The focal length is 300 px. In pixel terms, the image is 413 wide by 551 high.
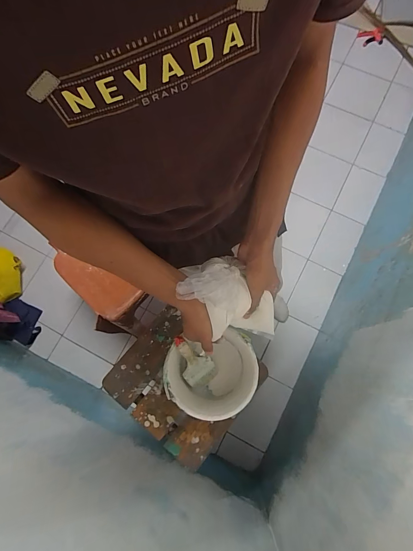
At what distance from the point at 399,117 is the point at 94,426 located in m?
2.020

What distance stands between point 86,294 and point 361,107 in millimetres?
1686

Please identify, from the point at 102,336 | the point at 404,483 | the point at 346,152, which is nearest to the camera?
the point at 404,483

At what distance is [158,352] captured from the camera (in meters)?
0.736

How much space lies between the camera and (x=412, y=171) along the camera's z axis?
125.9 cm

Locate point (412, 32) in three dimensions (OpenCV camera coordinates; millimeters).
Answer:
(1132, -1334, 1668)

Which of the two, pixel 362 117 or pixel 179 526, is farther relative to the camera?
pixel 362 117

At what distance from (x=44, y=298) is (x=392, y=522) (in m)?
1.475

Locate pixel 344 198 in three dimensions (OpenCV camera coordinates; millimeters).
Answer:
(705, -391, 1555)

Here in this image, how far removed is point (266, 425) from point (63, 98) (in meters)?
1.405

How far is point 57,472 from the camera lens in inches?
27.26

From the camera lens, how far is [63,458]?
0.750m

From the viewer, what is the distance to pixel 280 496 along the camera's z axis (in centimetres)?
95.9

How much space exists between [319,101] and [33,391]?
1.113 m

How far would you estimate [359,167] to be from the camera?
1588 millimetres

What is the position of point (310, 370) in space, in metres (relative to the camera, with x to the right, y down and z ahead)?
(0.457, 0.417, 1.334)

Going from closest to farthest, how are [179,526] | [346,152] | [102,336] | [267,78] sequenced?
1. [267,78]
2. [179,526]
3. [102,336]
4. [346,152]

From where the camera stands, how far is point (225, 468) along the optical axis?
1.257 m

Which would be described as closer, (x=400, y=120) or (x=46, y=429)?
(x=46, y=429)

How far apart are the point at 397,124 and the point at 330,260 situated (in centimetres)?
85.3

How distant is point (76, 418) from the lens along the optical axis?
0.997 m

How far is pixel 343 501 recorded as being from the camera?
2.162 feet
